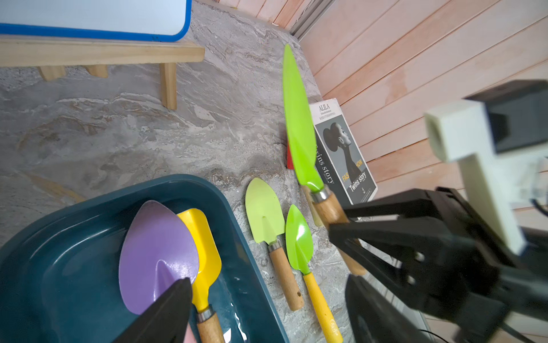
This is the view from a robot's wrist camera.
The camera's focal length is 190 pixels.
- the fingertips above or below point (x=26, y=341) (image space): Above.
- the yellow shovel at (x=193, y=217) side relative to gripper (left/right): Left.
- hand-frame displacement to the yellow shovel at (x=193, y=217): Left 83 mm, then down 45 mm, then forward 106 mm.
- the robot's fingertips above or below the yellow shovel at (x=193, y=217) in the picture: Below.
